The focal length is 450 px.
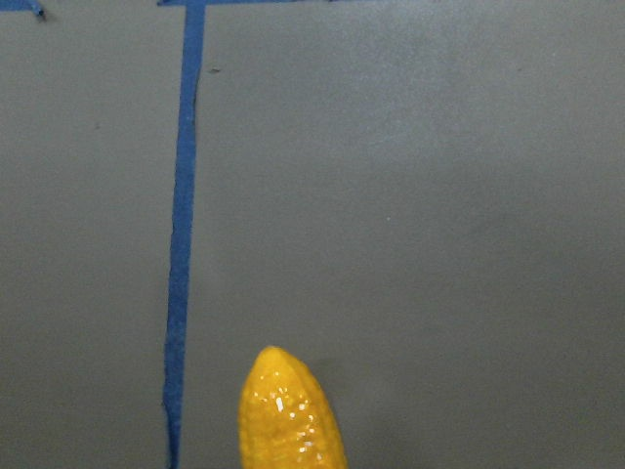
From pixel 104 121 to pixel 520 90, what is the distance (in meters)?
0.198

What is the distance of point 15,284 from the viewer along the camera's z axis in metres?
0.224

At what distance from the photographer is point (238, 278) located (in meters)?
0.212

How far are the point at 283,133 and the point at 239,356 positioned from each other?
0.107 metres

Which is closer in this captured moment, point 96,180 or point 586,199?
point 586,199

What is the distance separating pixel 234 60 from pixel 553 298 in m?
0.183

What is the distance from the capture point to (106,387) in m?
0.216

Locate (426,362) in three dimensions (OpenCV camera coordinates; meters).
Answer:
(0.050, 0.058, 0.202)

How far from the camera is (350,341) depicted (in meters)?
0.206

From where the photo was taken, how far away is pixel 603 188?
19.8 cm

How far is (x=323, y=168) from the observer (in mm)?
211

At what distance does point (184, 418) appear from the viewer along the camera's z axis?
212 mm

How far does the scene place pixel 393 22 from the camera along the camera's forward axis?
21.1 centimetres

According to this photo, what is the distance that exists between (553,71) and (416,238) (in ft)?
0.318

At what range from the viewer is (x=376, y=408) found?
20.3 cm

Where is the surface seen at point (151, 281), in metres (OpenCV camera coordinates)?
(-0.078, 0.023, 0.217)

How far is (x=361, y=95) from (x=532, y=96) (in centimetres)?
7.7

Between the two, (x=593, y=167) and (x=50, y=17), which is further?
(x=50, y=17)

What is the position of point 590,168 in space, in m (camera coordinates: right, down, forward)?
(0.122, -0.028, 0.199)

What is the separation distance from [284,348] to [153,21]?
0.172m

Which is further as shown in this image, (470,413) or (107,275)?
(107,275)
